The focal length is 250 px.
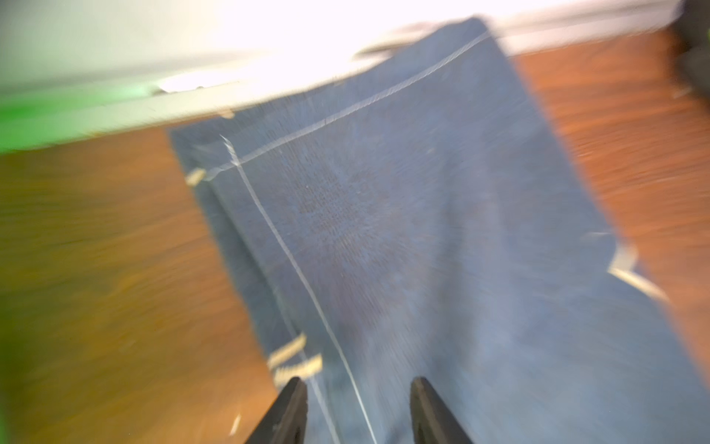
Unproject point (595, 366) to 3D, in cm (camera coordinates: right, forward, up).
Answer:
(14.8, 15.1, -8.0)

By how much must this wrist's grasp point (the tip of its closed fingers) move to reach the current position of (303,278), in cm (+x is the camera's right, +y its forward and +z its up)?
(-2.9, 4.4, 2.3)

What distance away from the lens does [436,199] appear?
157 mm

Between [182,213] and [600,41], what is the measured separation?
34.9 centimetres

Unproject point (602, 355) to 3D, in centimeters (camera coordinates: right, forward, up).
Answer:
(15.4, 15.3, -7.4)

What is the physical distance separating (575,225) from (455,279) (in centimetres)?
9.9

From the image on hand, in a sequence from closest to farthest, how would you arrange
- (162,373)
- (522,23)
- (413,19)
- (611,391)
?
1. (162,373)
2. (611,391)
3. (413,19)
4. (522,23)

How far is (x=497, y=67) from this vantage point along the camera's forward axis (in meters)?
0.19

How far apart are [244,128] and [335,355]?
0.13 metres

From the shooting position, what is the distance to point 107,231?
13.1 centimetres

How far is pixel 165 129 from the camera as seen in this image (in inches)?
5.73

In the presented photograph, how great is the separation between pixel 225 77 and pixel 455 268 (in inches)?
7.43

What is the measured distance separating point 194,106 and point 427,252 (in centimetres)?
16.8

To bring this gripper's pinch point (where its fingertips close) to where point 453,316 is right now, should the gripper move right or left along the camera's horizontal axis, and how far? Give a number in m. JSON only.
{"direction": "right", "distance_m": 0.058}

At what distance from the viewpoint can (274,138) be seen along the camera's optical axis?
0.15 metres

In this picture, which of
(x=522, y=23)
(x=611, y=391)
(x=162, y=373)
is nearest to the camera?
(x=162, y=373)

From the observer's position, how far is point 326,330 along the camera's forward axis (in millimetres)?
137

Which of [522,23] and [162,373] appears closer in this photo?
[162,373]

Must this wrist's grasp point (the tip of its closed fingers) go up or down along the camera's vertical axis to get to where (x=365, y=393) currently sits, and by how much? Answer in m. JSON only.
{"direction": "down", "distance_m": 0.033}

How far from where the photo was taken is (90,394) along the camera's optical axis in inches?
4.61

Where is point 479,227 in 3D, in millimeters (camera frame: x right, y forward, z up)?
(79, 157, -1)

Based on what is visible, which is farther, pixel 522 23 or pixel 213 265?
pixel 522 23

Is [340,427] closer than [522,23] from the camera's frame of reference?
Yes

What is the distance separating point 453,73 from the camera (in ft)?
0.59

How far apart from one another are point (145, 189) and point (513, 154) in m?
0.23

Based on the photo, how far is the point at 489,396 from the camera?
13.9cm

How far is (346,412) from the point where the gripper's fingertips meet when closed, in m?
0.05
